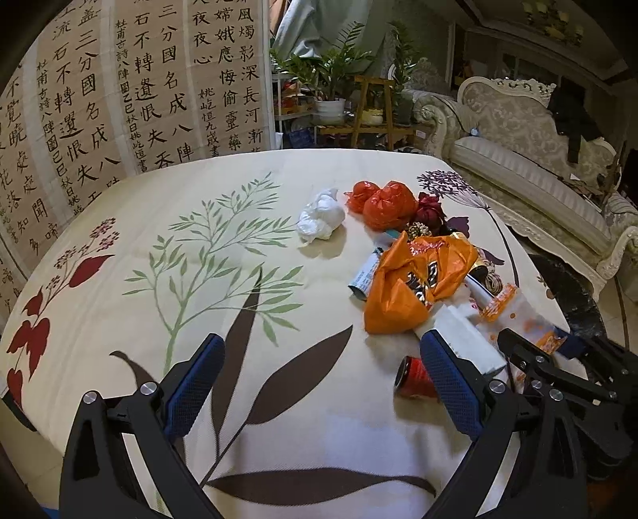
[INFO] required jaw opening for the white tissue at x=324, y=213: 5 cm
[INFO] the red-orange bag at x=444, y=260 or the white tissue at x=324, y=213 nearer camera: the red-orange bag
